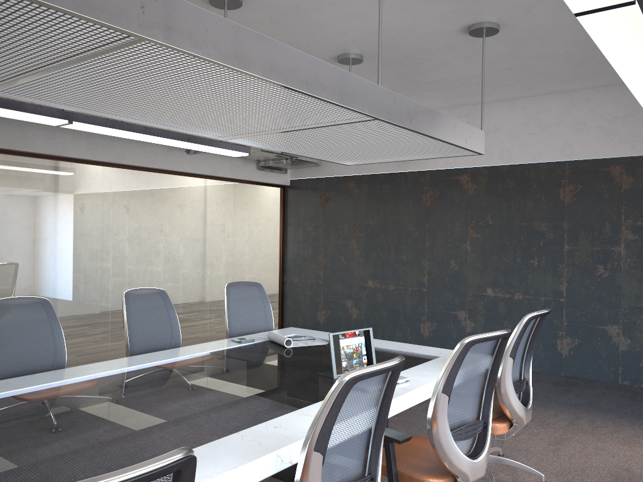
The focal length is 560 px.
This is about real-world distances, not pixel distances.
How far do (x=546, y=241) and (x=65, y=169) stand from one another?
567 cm

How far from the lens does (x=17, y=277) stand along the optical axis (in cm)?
587

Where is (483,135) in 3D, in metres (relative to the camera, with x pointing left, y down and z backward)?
(-1.34, -0.88, -4.61)

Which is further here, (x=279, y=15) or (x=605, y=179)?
(x=605, y=179)

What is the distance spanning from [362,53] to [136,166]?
322 cm

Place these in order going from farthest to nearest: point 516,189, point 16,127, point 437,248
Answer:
point 437,248 → point 516,189 → point 16,127

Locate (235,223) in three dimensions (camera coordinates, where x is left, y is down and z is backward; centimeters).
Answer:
(129, -27, -837)

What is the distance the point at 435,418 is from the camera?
99.7 inches

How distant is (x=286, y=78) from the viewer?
262 cm

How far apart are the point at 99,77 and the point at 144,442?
5.40 ft

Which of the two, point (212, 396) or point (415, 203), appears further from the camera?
point (415, 203)

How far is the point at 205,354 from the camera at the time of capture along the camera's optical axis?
3915 mm

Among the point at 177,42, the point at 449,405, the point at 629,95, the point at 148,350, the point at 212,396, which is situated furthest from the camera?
the point at 629,95

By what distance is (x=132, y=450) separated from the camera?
216cm

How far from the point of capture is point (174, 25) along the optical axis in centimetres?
210

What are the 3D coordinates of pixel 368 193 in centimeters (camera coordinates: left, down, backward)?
(-69, -70, -825)

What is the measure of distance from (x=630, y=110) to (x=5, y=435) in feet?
21.4

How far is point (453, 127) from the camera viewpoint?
13.6 feet

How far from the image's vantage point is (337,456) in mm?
2019

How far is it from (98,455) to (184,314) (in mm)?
5642

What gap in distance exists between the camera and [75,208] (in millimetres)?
6370

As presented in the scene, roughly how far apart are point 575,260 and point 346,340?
169 inches
